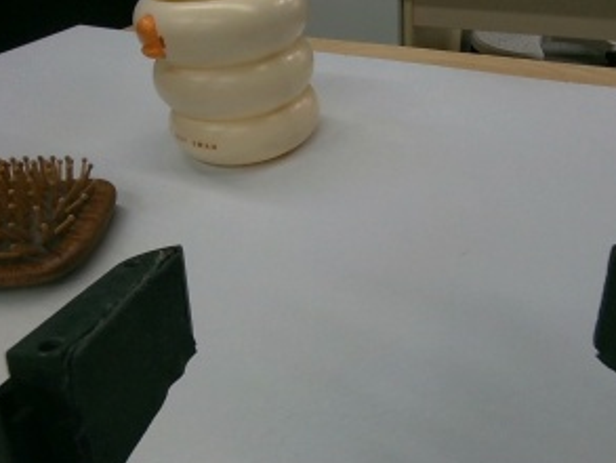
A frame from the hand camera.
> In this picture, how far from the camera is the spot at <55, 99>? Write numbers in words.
seventeen inches
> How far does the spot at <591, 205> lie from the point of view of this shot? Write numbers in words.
nine inches
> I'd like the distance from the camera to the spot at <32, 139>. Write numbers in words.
fifteen inches
